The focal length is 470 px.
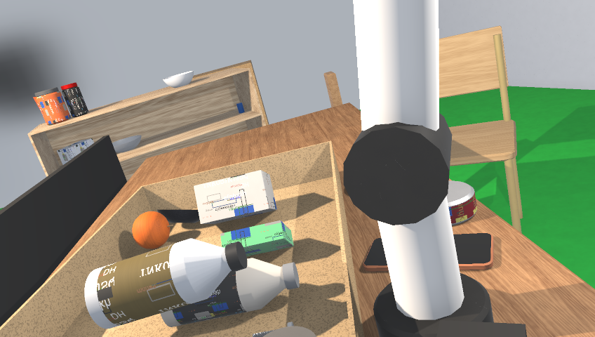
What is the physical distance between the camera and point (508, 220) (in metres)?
2.131

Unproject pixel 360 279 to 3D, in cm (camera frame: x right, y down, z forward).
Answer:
(7.7, 13.6, 57.6)

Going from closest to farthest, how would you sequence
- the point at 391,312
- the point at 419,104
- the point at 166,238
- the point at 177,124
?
the point at 419,104, the point at 391,312, the point at 166,238, the point at 177,124

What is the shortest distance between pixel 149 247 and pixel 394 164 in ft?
1.861

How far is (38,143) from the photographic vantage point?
174.4 centimetres

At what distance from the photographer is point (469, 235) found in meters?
0.592

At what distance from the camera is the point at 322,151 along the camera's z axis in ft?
3.041

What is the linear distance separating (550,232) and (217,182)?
167.2 cm

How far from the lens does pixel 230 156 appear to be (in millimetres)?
1332

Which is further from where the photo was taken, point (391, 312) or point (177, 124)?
point (177, 124)

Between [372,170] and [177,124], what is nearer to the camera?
[372,170]

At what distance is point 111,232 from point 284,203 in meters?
0.304

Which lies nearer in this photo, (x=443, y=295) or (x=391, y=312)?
(x=443, y=295)

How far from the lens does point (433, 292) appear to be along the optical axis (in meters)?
0.413

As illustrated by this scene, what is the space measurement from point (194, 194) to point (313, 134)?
46.5 centimetres

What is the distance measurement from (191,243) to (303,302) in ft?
0.501

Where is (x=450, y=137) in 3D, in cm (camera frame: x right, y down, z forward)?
(13.5, -2.8, 41.6)

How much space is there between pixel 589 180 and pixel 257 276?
2280 millimetres

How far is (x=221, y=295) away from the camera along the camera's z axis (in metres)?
0.539

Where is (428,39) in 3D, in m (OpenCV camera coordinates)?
(0.097, -0.095, 0.349)

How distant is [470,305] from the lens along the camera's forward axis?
1.402 ft

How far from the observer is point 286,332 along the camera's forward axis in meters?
0.480

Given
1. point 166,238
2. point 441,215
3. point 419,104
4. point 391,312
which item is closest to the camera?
point 419,104
